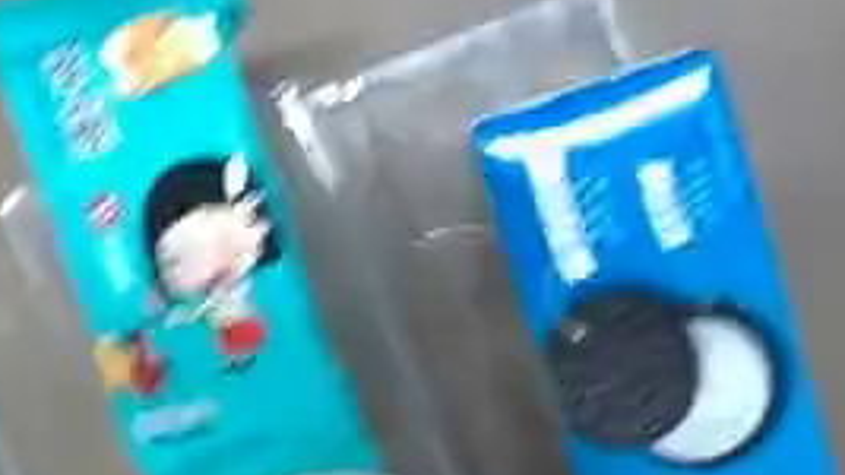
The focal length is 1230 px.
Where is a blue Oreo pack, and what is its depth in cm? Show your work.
Position in the image: (631, 216)
Opposite edges: (567, 452), (807, 381)
Span in the image = √((807 - 567)² + (452 - 381)²) = 250 px
Physical span ≈ 6.0 cm
Depth = focal length · physical span / span in the image = 1230 · 6.0 / 250 = 29.5 cm
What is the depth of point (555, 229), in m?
0.293
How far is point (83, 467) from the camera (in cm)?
39.7
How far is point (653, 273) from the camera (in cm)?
29.3
